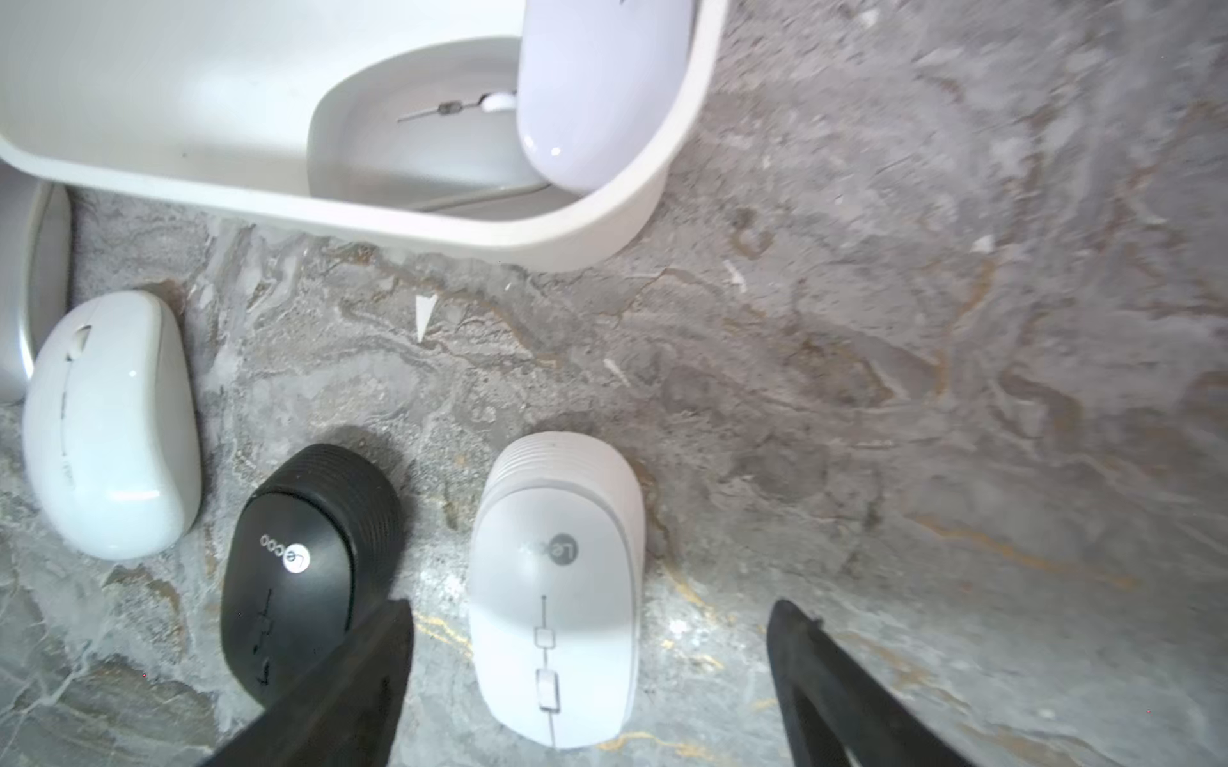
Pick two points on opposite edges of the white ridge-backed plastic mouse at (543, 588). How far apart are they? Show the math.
Actual size: about 5.7 cm
Opposite edges: (467, 584), (642, 595)
Size in the image = sqrt((642 - 467)^2 + (595 - 584)^2) = 175 px
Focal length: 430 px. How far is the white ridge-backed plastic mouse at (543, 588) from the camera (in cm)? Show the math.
Depth = focal length * actual size / size in the image = 430 * 5.7 / 175 = 14.0 cm
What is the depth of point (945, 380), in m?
0.147
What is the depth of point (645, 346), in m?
0.165
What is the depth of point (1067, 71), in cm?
14.7
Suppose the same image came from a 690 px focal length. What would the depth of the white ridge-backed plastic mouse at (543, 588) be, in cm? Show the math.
Depth = focal length * actual size / size in the image = 690 * 5.7 / 175 = 22.5 cm
